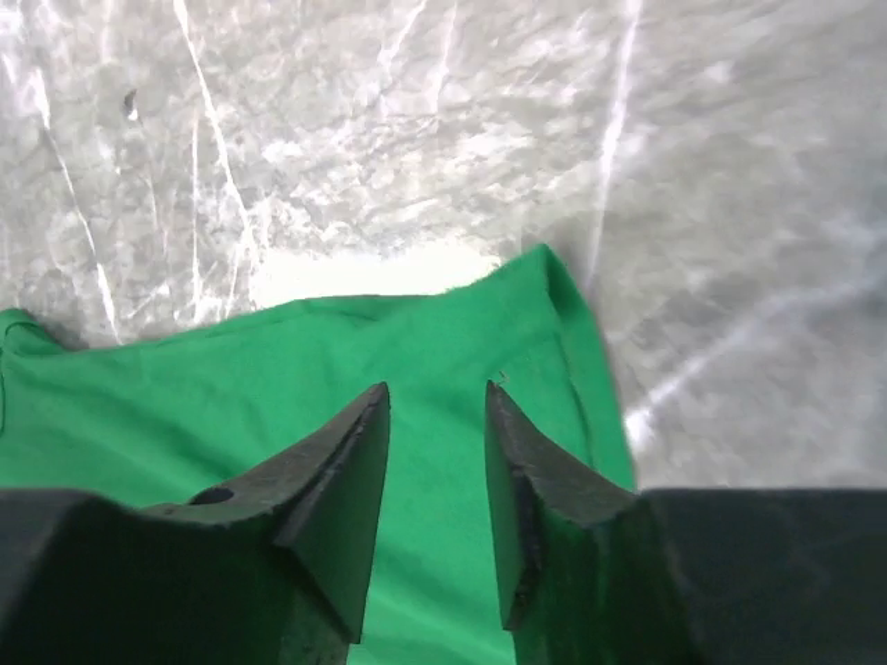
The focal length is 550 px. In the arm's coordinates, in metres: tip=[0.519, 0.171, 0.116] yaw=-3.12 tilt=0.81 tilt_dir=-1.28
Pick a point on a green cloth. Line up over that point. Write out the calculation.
Green cloth: pixel (146, 423)
Spot straight below the gripper: (504, 351)
Gap right in the picture ≈ -0.192 m
Gap up in the picture ≈ -0.046 m
Picture right, in the arm's axes = (cos(yaw), sin(yaw)) = (cos(-3.12), sin(-3.12)) = (-1.000, -0.022)
Picture up, in the arm's axes = (-sin(yaw), cos(yaw)) = (0.022, -1.000)
Move = gap right × picture right + gap up × picture up = -0.192 × (-1.000, -0.022) + (-0.046) × (0.022, -1.000) = (0.191, 0.050) m
Target = tip + move = (0.519, 0.171) + (0.191, 0.050) = (0.710, 0.221) m
Length of the move = √(0.191² + 0.050²) = 0.197 m
Lined up before moving (within 0.02 m)? 0.197 ≥ 0.02, so no
